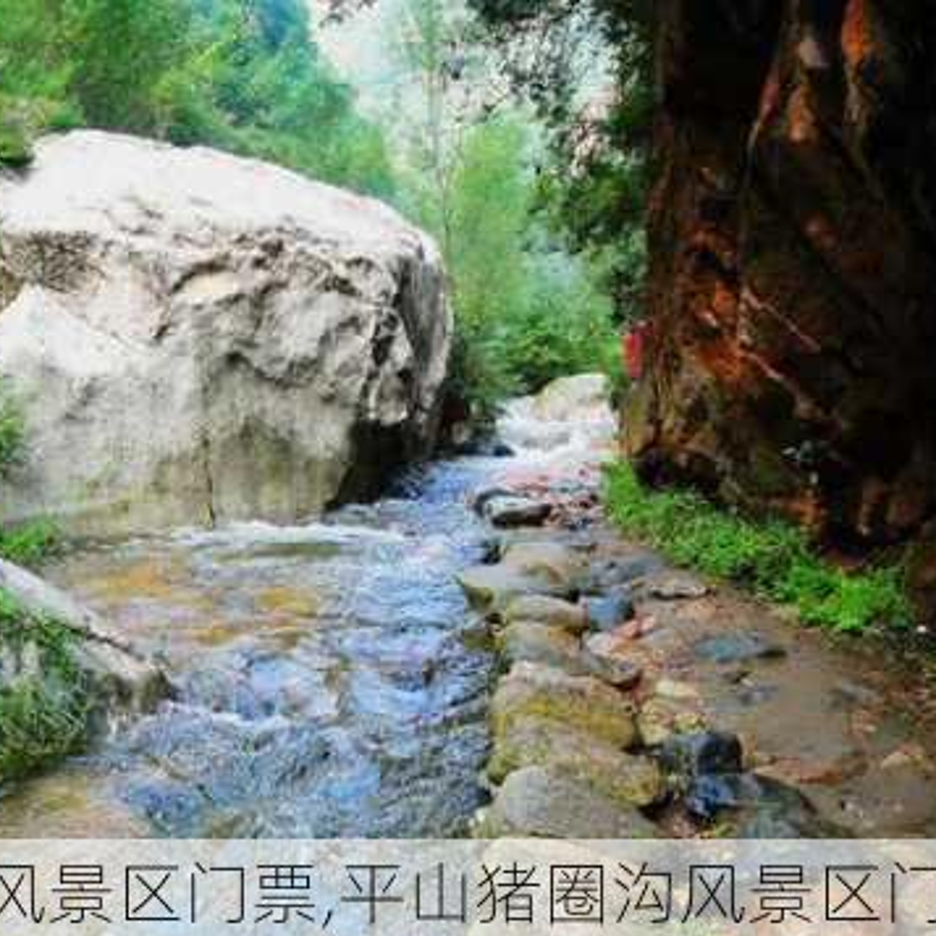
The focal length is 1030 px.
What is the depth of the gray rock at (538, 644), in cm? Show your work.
Endpoints: (496, 641), (584, 652)
Physical size ≈ 38.2 cm
Apparent size = √((584 - 496)² + (652 - 641)²) = 89 px
Distance = focal length × physical size / apparent size = 1030 × 38.2 / 89 = 442.1 cm
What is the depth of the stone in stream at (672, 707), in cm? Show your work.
Endpoints: (637, 711), (707, 711)
Physical size ≈ 26.7 cm
Apparent size = 707 - 637 = 70 px
Distance = focal length × physical size / apparent size = 1030 × 26.7 / 70 = 392.9 cm
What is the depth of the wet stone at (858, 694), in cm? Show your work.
Endpoints: (831, 687), (879, 700)
Physical size ≈ 18.9 cm
Apparent size = √((879 - 831)² + (700 - 687)²) = 50 px
Distance = focal length × physical size / apparent size = 1030 × 18.9 / 50 = 389.3 cm
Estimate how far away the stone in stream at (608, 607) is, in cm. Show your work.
Endpoints: (587, 614), (633, 603)
Physical size ≈ 24.0 cm
Apparent size = √((633 - 587)² + (614 - 603)²) = 47 px
Distance = focal length × physical size / apparent size = 1030 × 24.0 / 47 = 526.0 cm
